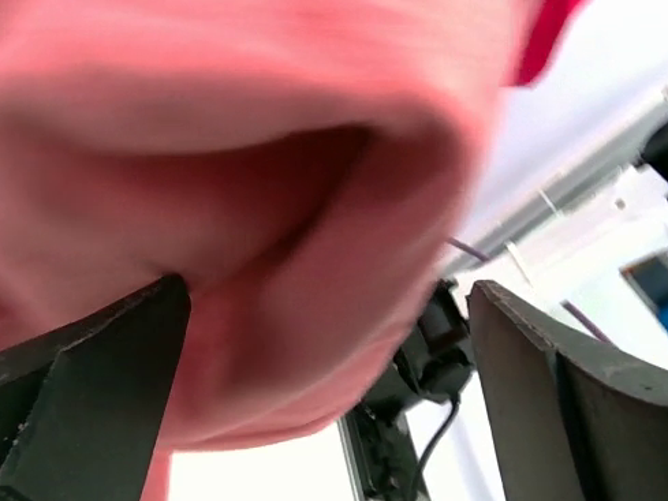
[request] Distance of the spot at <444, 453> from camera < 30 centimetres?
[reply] no
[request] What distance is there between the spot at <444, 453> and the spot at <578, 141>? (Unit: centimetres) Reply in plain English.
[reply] Straight-line distance, the spot at <444, 453> to the spot at <578, 141>: 44.4 centimetres.
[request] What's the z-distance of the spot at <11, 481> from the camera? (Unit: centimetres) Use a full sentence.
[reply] Seen from the camera, the spot at <11, 481> lies at a depth of 7.6 centimetres.
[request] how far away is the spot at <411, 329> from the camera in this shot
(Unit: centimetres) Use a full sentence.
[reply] The spot at <411, 329> lies at roughly 48.5 centimetres from the camera.
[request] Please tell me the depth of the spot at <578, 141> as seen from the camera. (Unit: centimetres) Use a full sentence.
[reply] The distance from the camera to the spot at <578, 141> is 71.5 centimetres.
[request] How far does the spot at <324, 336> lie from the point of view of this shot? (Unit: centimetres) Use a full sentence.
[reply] Judging by eye, the spot at <324, 336> is 13.3 centimetres from the camera.
